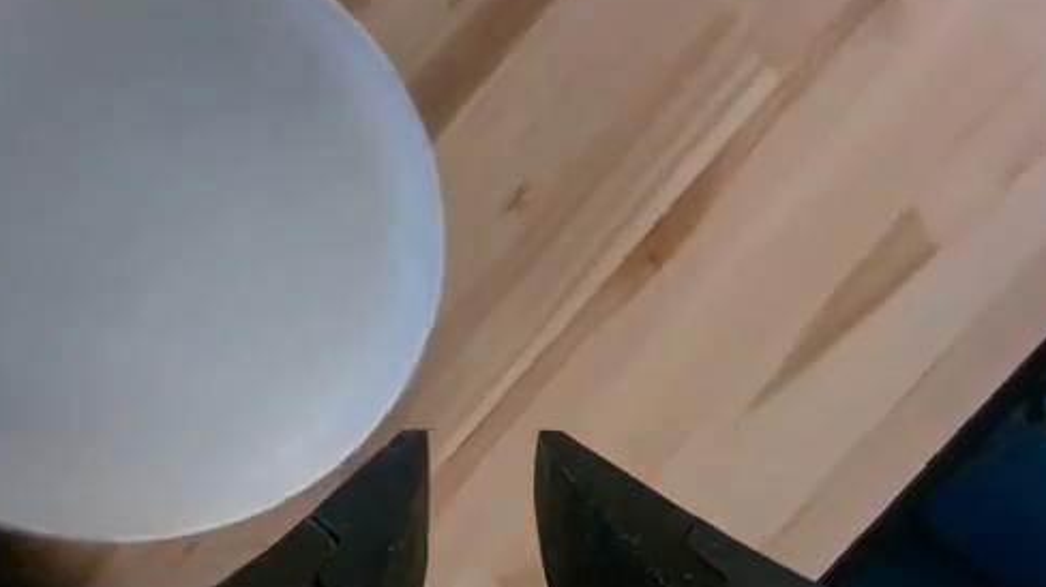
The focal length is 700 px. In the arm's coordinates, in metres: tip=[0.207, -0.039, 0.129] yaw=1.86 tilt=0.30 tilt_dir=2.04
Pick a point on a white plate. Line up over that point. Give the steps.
White plate: pixel (78, 230)
Going straight down, the gripper lands at: (339, 283)
Error right in the image: about -0.080 m
Error up in the image: about 0.021 m
Image right, in the arm's axes = (cos(yaw), sin(yaw)) = (cos(1.86), sin(1.86)) = (-0.285, 0.958)
Image up, in the arm's axes = (-sin(yaw), cos(yaw)) = (-0.958, -0.285)
Move = error right * image right + error up * image up = -0.080 * (-0.285, 0.958) + 0.021 * (-0.958, -0.285) = (0.003, -0.083) m
Target = tip + move = (0.207, -0.039) + (0.003, -0.083) = (0.210, -0.122) m
Distance to move = sqrt(0.003^2 + (-0.083)^2) = 0.083 m
Already lined up (within 0.02 m)? 0.083 >= 0.02, so no
